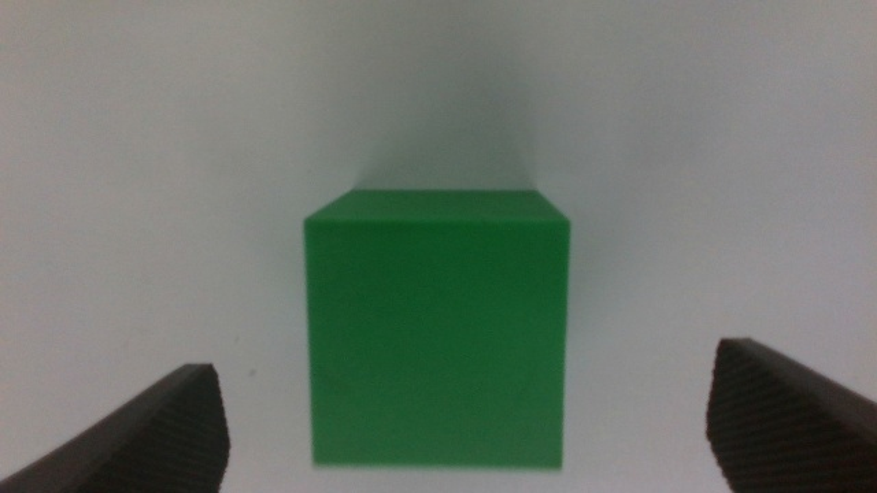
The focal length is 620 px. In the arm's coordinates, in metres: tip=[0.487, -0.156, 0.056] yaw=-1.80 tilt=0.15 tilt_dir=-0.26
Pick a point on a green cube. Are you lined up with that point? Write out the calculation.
Green cube: pixel (436, 264)
Spot straight below the gripper: (458, 405)
Offset right in the image ≈ -0.003 m
Offset up in the image ≈ 0.027 m
Image right, in the arm's axes = (cos(yaw), sin(yaw)) = (cos(-1.80), sin(-1.80)) = (-0.227, -0.974)
Image up, in the arm's axes = (-sin(yaw), cos(yaw)) = (0.974, -0.227)
Move = offset right × image right + offset up × image up = -0.003 × (-0.227, -0.974) + 0.027 × (0.974, -0.227) = (0.027, -0.003) m
Goal = tip + move = (0.487, -0.156) + (0.027, -0.003) = (0.514, -0.159) m
Distance to move = √(0.027² + (-0.003)²) = 0.027 m
Lined up (within 0.02 m)? 0.027 ≥ 0.02, so no
